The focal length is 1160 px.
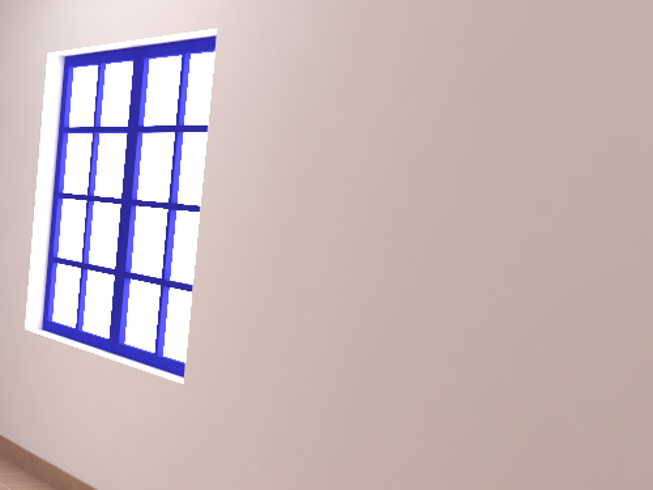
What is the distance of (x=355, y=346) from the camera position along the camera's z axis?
3806mm

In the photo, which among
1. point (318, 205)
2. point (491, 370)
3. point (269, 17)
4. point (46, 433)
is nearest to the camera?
point (491, 370)

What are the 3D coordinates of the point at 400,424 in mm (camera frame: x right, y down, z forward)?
(231, 560, 3592)

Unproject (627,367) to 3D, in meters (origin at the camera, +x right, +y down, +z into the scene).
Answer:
(0.76, 0.31, 2.90)

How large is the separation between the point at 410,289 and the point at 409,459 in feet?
1.73

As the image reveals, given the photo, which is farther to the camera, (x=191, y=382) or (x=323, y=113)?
(x=191, y=382)

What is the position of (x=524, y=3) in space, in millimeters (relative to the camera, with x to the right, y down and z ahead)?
(557, -676, 3310)

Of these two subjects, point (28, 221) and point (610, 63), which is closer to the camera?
point (610, 63)

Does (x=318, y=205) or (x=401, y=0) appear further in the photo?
(x=318, y=205)

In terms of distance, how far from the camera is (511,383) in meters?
3.22

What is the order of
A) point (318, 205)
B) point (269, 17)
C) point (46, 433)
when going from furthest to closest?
point (46, 433) → point (269, 17) → point (318, 205)

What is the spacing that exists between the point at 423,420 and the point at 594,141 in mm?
1008

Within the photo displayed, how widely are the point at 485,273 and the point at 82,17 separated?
3.14m

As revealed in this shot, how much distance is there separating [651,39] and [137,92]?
302 centimetres

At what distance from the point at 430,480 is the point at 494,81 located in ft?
3.92

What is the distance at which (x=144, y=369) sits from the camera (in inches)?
198

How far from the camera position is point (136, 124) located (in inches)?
214

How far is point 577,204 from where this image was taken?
10.1 ft

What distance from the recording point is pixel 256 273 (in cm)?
433

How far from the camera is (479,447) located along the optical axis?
3.30 m

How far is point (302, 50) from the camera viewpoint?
13.8 ft

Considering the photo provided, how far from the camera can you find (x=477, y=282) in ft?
11.0

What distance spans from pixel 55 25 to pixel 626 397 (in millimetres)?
4069
